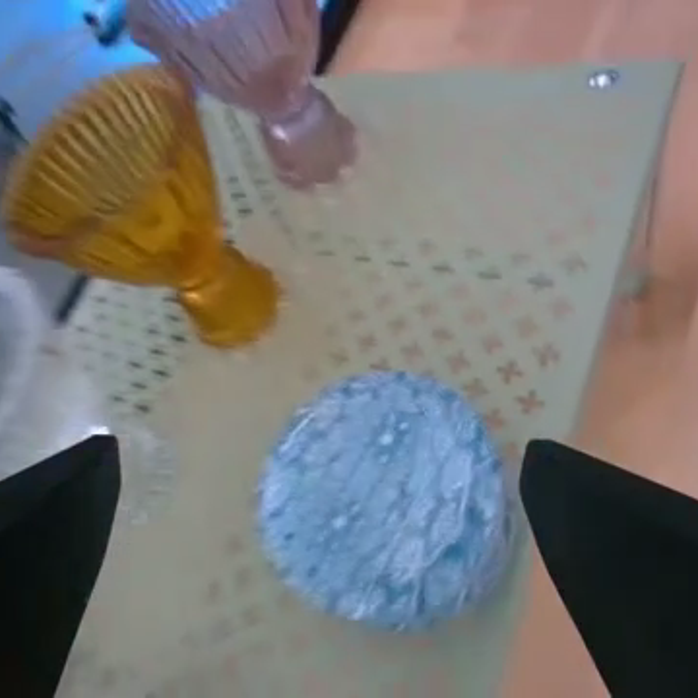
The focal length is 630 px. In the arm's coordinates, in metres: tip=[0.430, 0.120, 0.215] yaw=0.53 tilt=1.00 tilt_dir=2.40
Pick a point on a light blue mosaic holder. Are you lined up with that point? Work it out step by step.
Light blue mosaic holder: at (386, 499)
Going straight down, the gripper lands at: (390, 541)
Offset right in the picture ≈ 0.000 m
Offset up in the picture ≈ 0.010 m
Picture right, in the arm's axes = (cos(yaw), sin(yaw)) = (cos(0.53), sin(0.53)) = (0.863, 0.506)
Picture up, in the arm's axes = (-sin(yaw), cos(yaw)) = (-0.506, 0.863)
Move = offset right * picture right + offset up * picture up = 0.000 * (0.863, 0.506) + 0.010 * (-0.506, 0.863) = (-0.005, 0.009) m
Goal = tip + move = (0.430, 0.120) + (-0.005, 0.009) = (0.425, 0.129) m
Distance to move = sqrt((-0.005)^2 + 0.009^2) = 0.010 m
Lined up (within 0.02 m)? 0.010 < 0.02, so yes
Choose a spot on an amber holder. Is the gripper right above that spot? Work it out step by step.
Amber holder: at (142, 194)
Going straight down, the gripper lands at: (390, 541)
Offset right in the picture ≈ -0.048 m
Offset up in the picture ≈ 0.092 m
Picture right, in the arm's axes = (cos(yaw), sin(yaw)) = (cos(0.53), sin(0.53)) = (0.863, 0.506)
Picture up, in the arm's axes = (-sin(yaw), cos(yaw)) = (-0.506, 0.863)
Move = offset right * picture right + offset up * picture up = -0.048 * (0.863, 0.506) + 0.092 * (-0.506, 0.863) = (-0.088, 0.055) m
Goal = tip + move = (0.430, 0.120) + (-0.088, 0.055) = (0.342, 0.175) m
Distance to move = sqrt((-0.088)^2 + 0.055^2) = 0.104 m
Lined up (within 0.02 m)? 0.104 >= 0.02, so no
